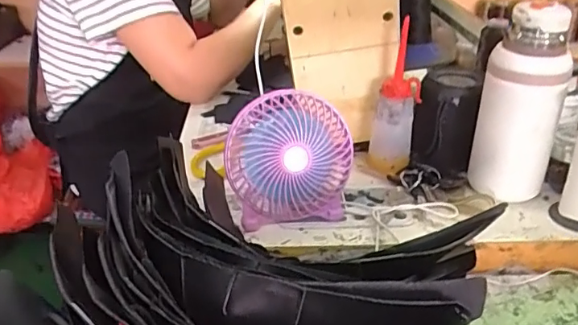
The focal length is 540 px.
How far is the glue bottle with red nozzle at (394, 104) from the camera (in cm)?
64.3
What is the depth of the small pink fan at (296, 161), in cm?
57.1
